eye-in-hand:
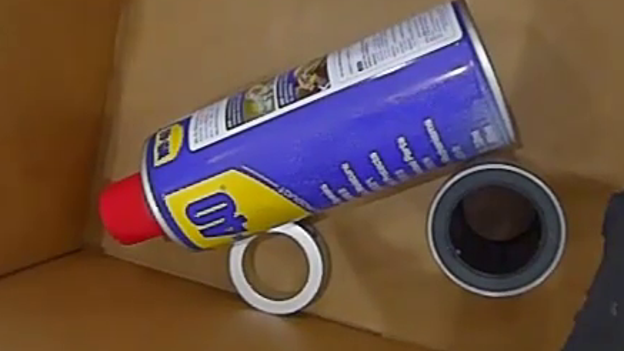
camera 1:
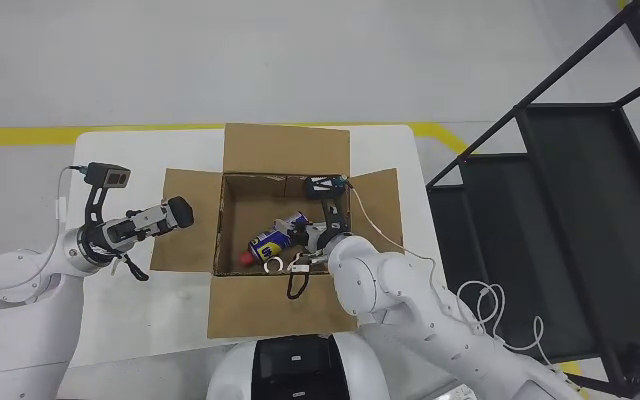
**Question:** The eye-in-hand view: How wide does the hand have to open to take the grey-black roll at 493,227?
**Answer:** 5.2 cm

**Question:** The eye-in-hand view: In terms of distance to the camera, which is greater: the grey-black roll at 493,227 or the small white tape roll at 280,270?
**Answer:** The small white tape roll

